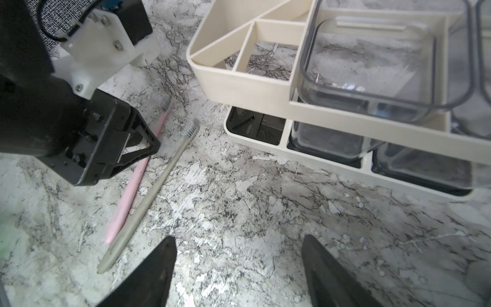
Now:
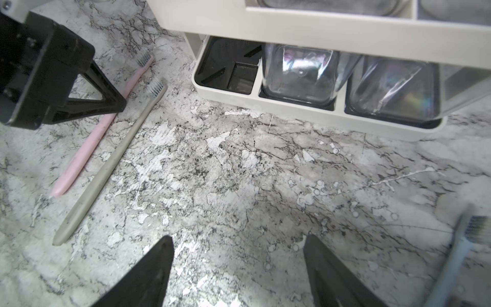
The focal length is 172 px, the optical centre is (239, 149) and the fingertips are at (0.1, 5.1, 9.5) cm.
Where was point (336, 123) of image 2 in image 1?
[363, 179]
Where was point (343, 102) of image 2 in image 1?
[370, 160]
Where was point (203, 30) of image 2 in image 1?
[245, 106]
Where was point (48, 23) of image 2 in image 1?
[111, 101]
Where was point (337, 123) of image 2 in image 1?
[363, 179]
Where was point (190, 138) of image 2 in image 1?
[220, 179]
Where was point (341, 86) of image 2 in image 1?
[368, 150]
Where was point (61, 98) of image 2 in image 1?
[116, 158]
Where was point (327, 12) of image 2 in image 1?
[358, 114]
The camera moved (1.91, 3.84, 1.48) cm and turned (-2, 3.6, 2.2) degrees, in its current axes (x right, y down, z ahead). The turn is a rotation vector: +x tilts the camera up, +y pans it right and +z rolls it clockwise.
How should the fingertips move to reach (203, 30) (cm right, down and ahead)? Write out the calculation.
Same point in image 1: (245, 106)
Lens distortion: small
With the camera's turn undone = (245, 106) rotated by (2, -3.6, -2.2) degrees = (232, 100)
Parallax in y = 100 − 30 = 70 px
Pixels from centre = 100 − 149 = -49 px
Depth = (focal length × move down − pixels from centre × move ahead) ÷ parallax = (172 × 3.84 − (-49) × 1.48) ÷ 70 = (660.48 − (-72.52)) ÷ 70 = 733 ÷ 70 = 10.5 cm
Right of the camera ≈ -2.2 cm
Down from the camera ≈ -6.8 cm
From the fingertips = (right, down, depth) − fingertips = (-2.2, -6.8, 10.5) − (0.1, 5.1, 9.5) = (-2.3, -11.9, 1.0) cm
Is that point where the fingertips would close? no
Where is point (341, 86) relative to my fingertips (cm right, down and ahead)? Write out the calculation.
Same point in image 1: (368, 150)
Lens distortion: small, but non-square pixels can throw off triangulation
Depth ≈ 13.9 cm
Right of the camera ≈ 8.3 cm
Down from the camera ≈ -4.7 cm
From the fingertips = (right, down, depth) − fingertips = (8.3, -4.7, 13.9) − (0.1, 5.1, 9.5) = (8.2, -9.8, 4.4) cm
Is that point where the fingertips would close? no
